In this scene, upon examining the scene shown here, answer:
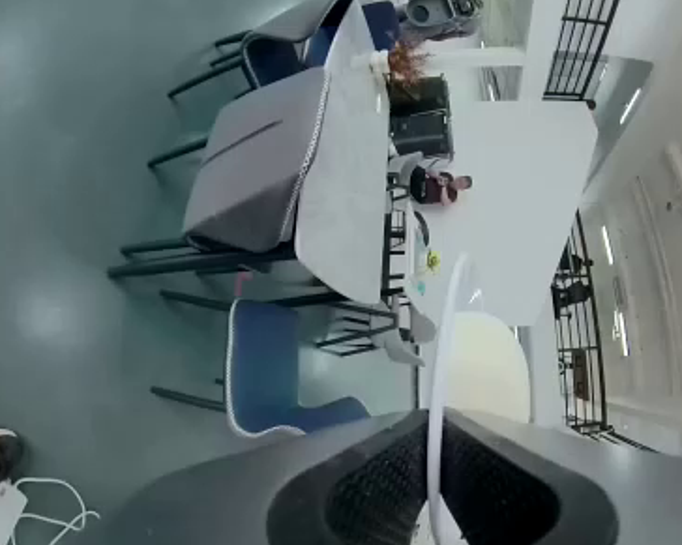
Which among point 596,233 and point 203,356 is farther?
point 596,233

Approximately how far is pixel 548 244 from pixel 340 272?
3.67 meters

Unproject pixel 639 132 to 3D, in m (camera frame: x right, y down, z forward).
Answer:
(5.833, -3.032, 3.297)

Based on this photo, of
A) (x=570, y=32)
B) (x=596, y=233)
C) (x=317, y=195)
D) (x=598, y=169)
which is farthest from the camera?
(x=596, y=233)

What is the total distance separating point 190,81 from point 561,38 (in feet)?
16.75

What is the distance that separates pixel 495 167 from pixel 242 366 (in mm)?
4248

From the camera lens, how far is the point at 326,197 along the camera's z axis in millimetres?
735

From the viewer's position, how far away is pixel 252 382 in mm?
884

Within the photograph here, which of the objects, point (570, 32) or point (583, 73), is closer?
point (570, 32)

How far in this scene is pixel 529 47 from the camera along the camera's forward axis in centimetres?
297.5

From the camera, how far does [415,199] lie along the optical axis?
3.62 meters

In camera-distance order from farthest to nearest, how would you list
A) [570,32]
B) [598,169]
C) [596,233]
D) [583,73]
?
[596,233] > [598,169] > [583,73] > [570,32]

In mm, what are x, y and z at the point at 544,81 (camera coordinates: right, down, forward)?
(3211, -3362, 3401)

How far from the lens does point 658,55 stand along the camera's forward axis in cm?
199.4

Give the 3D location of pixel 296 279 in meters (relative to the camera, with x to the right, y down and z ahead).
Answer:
(-0.300, 0.051, 1.982)

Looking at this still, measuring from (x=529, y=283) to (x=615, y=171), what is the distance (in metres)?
4.94

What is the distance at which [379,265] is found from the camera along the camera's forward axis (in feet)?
3.87

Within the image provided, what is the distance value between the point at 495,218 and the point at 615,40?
3.73m

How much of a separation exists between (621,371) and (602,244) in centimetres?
354.6

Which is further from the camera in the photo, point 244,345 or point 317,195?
point 244,345

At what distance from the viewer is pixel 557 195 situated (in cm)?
323.2

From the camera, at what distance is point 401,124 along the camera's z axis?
361.4 centimetres

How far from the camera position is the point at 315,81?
1.749 ft
